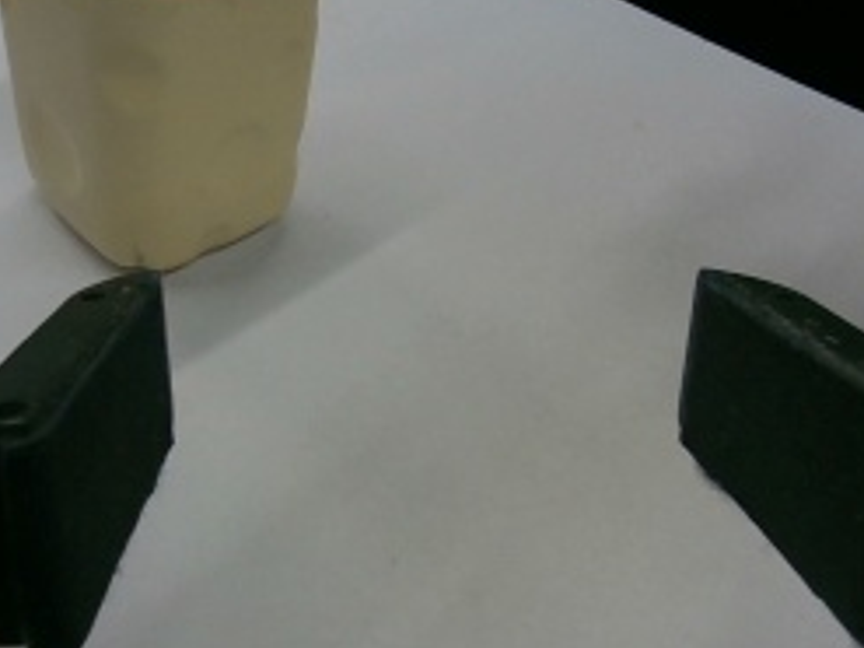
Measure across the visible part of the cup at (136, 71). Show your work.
Actual size: about 10.1 cm
Edges: (12, 87), (314, 49)
Size in the image = sqrt((314 - 12)^2 + (87 - 49)^2) = 304 px
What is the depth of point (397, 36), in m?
0.456
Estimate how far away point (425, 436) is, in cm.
24.5
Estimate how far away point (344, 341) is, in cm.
26.9
